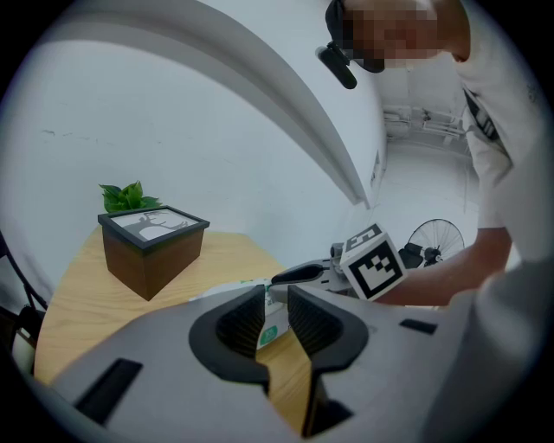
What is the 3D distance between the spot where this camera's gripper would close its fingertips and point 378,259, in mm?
104

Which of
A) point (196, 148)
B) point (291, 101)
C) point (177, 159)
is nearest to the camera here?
point (177, 159)

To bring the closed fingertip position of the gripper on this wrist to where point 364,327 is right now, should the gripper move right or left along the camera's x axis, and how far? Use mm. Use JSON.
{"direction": "right", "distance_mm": 30}

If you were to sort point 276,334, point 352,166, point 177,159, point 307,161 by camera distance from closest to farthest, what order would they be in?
point 276,334, point 177,159, point 307,161, point 352,166

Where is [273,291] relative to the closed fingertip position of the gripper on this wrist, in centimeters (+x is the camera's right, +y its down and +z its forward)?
(-1.1, 5.6, 7.9)

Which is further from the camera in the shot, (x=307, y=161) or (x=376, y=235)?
(x=307, y=161)

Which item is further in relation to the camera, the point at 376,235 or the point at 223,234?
the point at 223,234

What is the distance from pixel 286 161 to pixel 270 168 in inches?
4.89

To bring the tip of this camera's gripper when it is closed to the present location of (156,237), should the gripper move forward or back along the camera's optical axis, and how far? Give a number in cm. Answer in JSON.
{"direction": "forward", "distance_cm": 6.1}

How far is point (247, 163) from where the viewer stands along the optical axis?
1.813 feet

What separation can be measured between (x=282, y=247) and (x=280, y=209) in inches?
11.73

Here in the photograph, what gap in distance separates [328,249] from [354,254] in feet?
5.571

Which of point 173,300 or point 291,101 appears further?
point 291,101

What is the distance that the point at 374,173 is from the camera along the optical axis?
1.795 m

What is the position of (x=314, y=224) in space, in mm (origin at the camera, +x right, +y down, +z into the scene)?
(351, 33, 1157)

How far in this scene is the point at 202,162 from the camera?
1.407 ft

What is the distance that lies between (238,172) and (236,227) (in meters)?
0.259

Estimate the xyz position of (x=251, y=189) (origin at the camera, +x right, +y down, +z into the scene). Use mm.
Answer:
(-118, -150, 613)

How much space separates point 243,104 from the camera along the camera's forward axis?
434mm

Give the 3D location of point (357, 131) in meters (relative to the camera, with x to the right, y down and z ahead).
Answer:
(0.697, -0.766, 0.875)

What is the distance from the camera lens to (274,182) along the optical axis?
0.692 metres

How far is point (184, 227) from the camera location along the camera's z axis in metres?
0.245

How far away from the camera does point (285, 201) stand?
0.797 m

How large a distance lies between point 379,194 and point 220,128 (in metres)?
2.871

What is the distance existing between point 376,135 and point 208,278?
2.265 m

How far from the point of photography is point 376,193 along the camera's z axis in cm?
210.8

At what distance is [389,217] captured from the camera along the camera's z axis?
1984 millimetres
